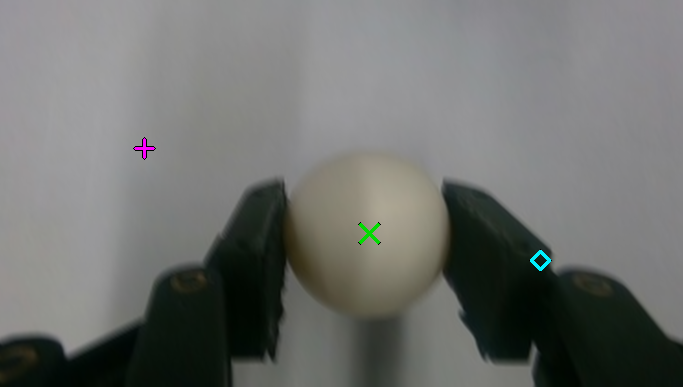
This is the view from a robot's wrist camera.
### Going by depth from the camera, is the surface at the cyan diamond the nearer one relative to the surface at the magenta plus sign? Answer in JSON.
{"result": true}

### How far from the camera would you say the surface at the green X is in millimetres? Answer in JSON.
{"result_mm": 75}

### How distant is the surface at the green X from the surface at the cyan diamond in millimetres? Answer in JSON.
{"result_mm": 29}

